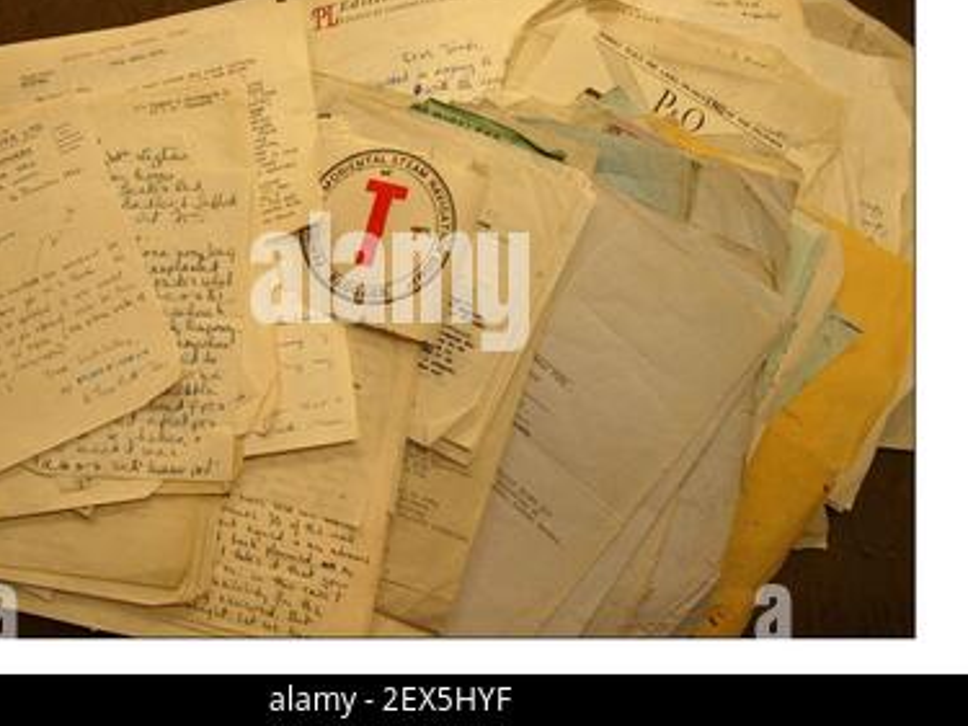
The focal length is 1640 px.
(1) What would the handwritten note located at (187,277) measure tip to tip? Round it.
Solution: 25 centimeters.
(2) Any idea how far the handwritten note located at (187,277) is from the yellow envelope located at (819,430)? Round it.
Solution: 43 centimeters.
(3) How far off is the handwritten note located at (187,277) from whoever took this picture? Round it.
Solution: 106 centimeters.
